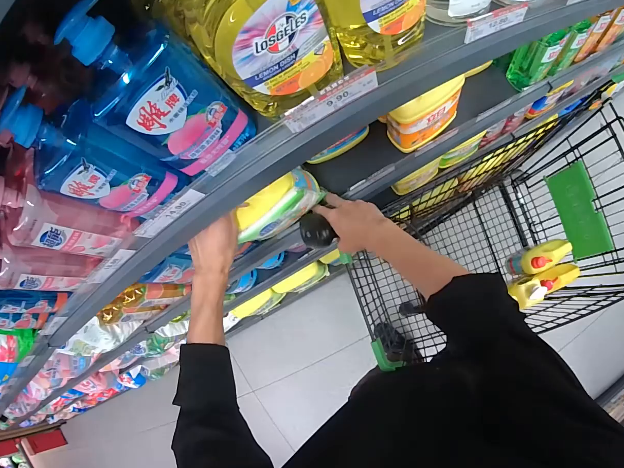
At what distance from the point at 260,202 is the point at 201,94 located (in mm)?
239

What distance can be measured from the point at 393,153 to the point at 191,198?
21.85 inches

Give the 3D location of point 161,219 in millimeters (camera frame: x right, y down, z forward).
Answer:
(-176, -14, 338)

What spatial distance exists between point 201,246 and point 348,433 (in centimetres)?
32.1

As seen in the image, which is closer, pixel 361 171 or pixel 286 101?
pixel 286 101

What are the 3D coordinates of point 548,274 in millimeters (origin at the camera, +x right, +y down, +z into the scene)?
(633, 122, 680)

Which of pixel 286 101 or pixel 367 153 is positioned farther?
pixel 367 153

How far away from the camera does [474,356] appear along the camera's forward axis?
308 millimetres

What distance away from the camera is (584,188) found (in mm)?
603

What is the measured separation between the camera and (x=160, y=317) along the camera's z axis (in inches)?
29.53

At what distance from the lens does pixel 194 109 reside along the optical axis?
0.797 feet

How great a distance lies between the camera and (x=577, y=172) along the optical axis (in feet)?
2.017

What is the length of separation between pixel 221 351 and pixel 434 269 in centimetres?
32.2

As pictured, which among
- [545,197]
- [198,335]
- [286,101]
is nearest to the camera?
[286,101]

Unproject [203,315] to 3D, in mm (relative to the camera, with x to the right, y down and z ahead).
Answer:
(-158, 116, 426)

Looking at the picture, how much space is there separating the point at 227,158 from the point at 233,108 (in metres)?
0.057

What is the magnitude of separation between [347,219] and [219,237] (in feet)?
0.674

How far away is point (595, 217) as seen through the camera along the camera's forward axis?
58.9 cm

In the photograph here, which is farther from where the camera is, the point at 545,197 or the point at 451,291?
the point at 545,197

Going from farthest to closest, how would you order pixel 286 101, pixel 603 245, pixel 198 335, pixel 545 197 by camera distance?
pixel 545 197
pixel 603 245
pixel 198 335
pixel 286 101

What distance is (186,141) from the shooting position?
10.55 inches

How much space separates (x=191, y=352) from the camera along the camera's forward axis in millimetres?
416

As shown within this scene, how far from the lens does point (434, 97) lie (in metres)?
0.429
